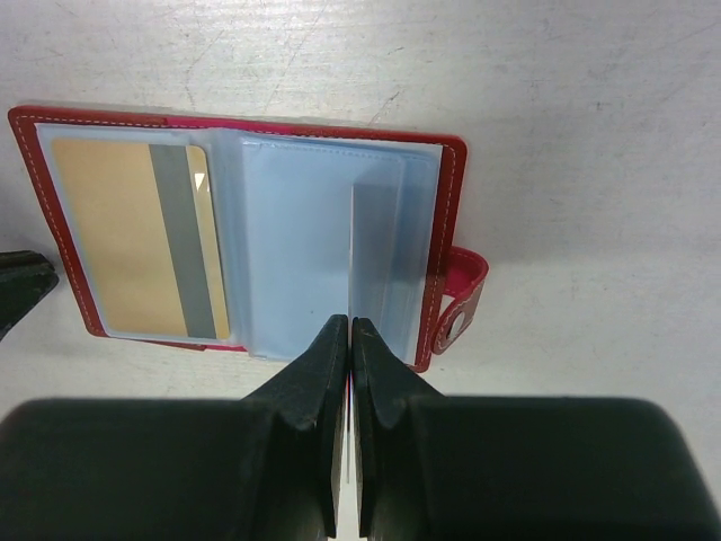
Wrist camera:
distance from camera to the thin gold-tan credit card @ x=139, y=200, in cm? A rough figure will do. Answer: From the viewpoint of this photo, the thin gold-tan credit card @ x=139, y=200 is 16 centimeters away.
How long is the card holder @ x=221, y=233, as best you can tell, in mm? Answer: Based on the photo, the length of the card holder @ x=221, y=233 is estimated at 160 millimeters.
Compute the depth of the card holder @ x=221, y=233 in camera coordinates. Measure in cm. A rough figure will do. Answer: The depth of the card holder @ x=221, y=233 is 17 centimeters.
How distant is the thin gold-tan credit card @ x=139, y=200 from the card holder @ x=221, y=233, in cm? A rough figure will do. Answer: The distance of the card holder @ x=221, y=233 from the thin gold-tan credit card @ x=139, y=200 is about 3 centimeters.
